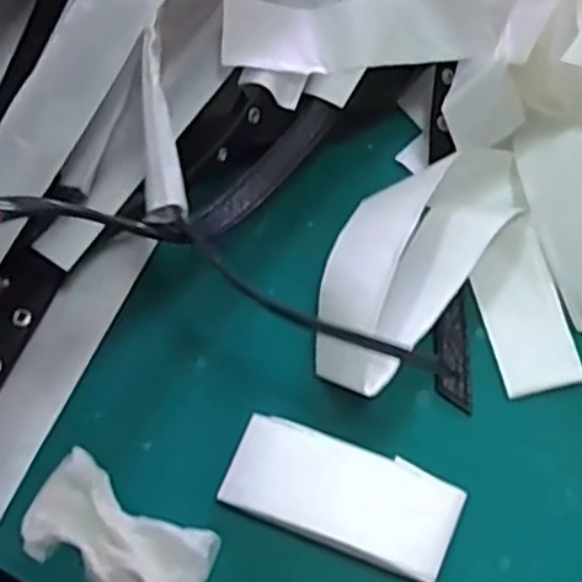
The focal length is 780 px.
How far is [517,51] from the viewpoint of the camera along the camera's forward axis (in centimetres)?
43.4

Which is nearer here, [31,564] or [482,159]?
[31,564]

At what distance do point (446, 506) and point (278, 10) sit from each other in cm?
30.0

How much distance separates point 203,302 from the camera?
0.46 m

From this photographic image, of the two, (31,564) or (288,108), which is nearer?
(31,564)

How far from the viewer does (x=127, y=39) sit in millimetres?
402

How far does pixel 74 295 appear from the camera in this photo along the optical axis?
0.46 meters

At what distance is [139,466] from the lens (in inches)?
16.84

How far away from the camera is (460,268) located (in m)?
0.44

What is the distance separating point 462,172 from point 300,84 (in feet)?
0.37

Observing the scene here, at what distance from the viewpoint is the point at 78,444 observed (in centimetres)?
43.0

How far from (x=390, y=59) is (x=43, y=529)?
32.4 cm

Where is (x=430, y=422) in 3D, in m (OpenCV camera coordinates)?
(0.078, 0.073, 0.437)

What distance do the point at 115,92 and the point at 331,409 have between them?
21.2 cm

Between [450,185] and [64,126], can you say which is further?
[450,185]

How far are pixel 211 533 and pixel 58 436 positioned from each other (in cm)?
9.8

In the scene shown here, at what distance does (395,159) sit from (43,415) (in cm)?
26.0

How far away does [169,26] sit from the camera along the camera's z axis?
0.48 meters

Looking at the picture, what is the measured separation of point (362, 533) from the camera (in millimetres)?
404

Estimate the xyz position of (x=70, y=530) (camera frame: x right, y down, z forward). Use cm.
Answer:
(-11.0, 11.9, 41.3)

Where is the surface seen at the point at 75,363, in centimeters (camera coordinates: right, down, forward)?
(-11.9, 4.0, 45.0)
